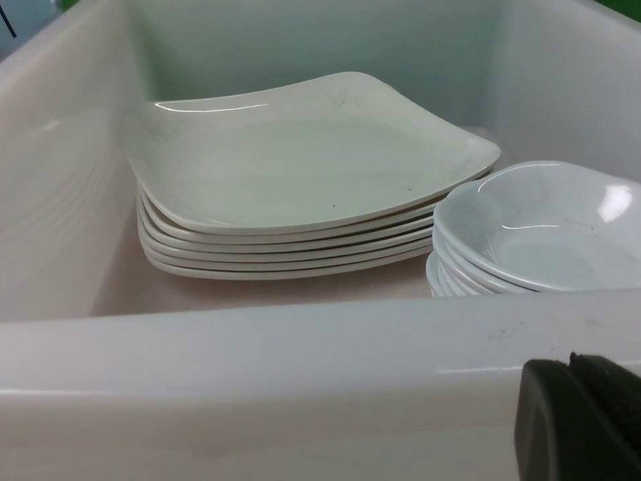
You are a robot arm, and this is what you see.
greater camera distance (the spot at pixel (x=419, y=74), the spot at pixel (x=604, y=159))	The spot at pixel (x=419, y=74).
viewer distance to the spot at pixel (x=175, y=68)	23.0in.
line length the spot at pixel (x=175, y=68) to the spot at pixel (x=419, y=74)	9.2in.
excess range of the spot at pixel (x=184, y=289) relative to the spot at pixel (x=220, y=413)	10.1in.
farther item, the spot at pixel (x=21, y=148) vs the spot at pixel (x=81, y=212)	The spot at pixel (x=81, y=212).
